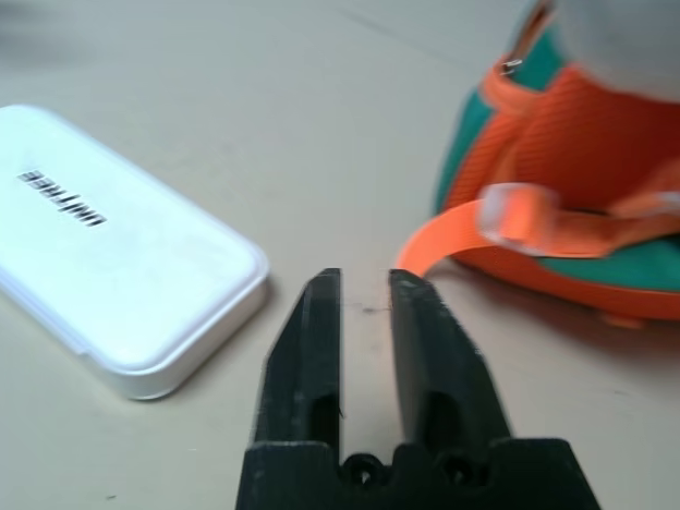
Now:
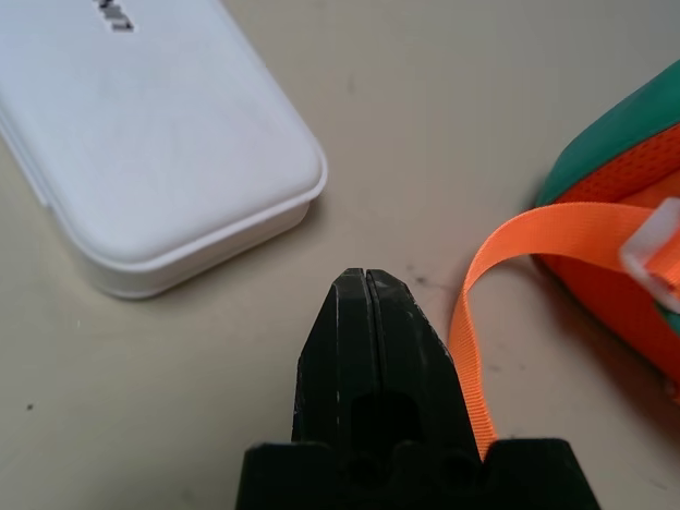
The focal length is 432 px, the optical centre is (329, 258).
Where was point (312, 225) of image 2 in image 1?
[272, 301]
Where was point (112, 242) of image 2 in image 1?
[132, 358]
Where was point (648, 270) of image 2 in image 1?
[503, 237]
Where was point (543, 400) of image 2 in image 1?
[499, 361]
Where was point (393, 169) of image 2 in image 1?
[319, 241]
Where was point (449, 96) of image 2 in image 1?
[344, 175]
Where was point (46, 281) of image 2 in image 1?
[94, 406]
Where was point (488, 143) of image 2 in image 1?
[385, 195]
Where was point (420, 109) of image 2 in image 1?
[324, 192]
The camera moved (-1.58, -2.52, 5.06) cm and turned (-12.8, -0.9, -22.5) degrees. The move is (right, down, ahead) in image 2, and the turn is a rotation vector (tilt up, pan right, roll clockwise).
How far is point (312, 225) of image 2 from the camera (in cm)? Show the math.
Same point in image 1: (272, 301)
Lens distortion: small
Corrected for the turn = (272, 301) rotated by (12.8, 0.9, 22.5) degrees = (285, 183)
Shift in y = 183 − 225 = -42 px
Pixels from centre = 183 − 258 = -75 px
Depth = (focal length × move down − pixels from centre × move ahead) / shift = (432 × (-2.52) − (-75) × 5.06) / (-42) = (-1088.64 − (-379.5)) / (-42) = -709.14 / (-42) = 16.9 cm
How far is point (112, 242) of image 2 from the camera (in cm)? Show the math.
Same point in image 1: (132, 358)
Lens distortion: small
Corrected for the turn = (132, 358) rotated by (12.8, 0.9, 22.5) degrees = (137, 182)
Shift in y = 182 − 242 = -60 px
Pixels from centre = 182 − 258 = -76 px
Depth = (focal length × move down − pixels from centre × move ahead) / shift = (432 × (-2.52) − (-76) × 5.06) / (-60) = (-1088.64 − (-384.56)) / (-60) = -704.08 / (-60) = 11.7 cm
